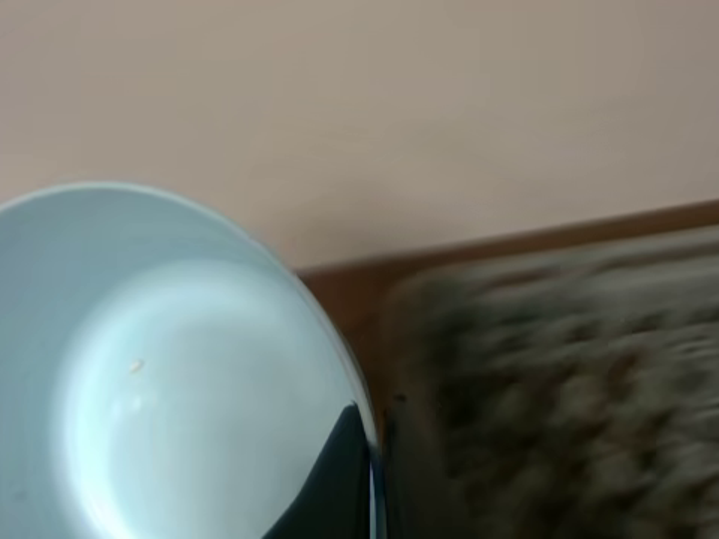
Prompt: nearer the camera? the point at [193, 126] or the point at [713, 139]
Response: the point at [193, 126]

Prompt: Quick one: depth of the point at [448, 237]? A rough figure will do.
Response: about 502 millimetres

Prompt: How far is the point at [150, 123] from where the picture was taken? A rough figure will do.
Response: about 369 millimetres

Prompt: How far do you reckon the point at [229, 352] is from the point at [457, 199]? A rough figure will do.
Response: about 373 millimetres

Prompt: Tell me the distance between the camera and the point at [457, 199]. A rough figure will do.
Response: about 477 millimetres

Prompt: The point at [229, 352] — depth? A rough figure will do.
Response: about 142 millimetres

